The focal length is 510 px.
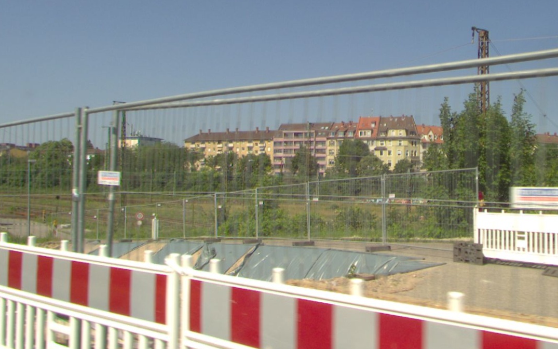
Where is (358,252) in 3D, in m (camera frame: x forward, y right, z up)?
(13.20, 2.11, -1.97)

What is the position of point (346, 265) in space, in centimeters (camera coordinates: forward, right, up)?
(1294, 174, -223)

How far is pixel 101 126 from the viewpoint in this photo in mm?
3639

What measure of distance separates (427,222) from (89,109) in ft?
54.1

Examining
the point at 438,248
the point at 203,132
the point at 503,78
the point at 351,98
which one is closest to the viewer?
the point at 503,78

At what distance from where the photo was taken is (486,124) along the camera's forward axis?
17.0 m

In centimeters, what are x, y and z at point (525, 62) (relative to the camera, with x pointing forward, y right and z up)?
(198, 101, 44)

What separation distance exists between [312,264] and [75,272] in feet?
53.3

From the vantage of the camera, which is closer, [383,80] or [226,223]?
[383,80]

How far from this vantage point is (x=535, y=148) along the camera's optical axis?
17.4 m

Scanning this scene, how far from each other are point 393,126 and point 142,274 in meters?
20.7

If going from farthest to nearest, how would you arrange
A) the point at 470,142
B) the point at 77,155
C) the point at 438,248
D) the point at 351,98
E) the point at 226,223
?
the point at 226,223 → the point at 470,142 → the point at 438,248 → the point at 77,155 → the point at 351,98

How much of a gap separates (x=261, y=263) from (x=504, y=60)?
14.0 metres

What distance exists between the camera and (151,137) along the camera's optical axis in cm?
358

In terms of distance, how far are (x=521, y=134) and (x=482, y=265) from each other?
9.42 m

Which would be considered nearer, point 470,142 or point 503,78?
point 503,78

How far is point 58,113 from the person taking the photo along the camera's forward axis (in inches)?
161

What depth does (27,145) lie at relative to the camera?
4399mm

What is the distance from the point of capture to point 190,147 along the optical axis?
3.25 m

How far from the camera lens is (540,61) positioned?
196cm

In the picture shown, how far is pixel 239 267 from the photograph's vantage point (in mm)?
16010

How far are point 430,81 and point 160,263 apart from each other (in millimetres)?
20195

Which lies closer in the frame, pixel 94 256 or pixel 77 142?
pixel 77 142
